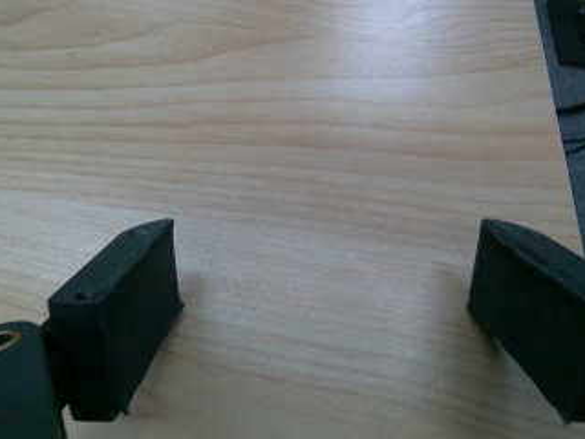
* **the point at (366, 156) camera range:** 127 millimetres.
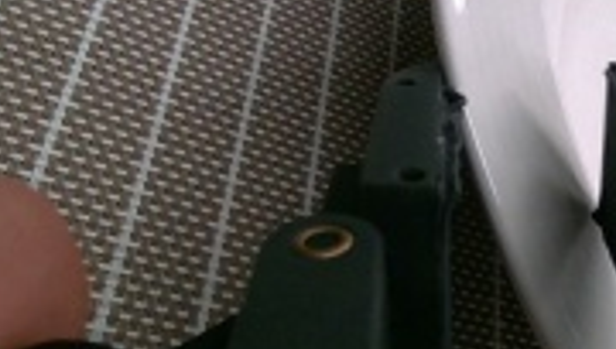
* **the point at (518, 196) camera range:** 88 millimetres.
